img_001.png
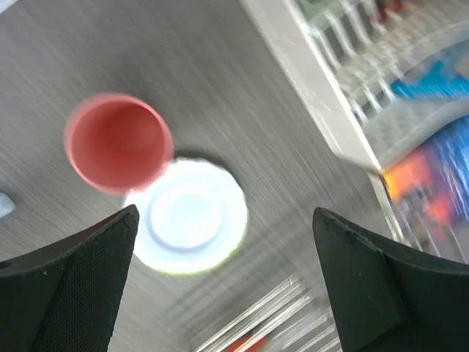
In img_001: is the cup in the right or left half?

Left

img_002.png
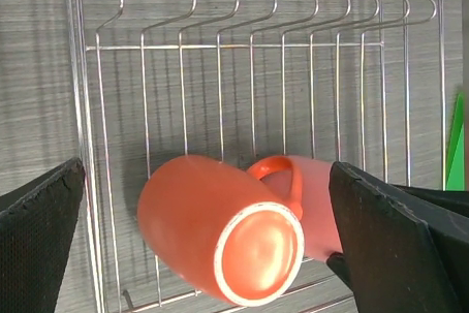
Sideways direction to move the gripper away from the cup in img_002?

Left

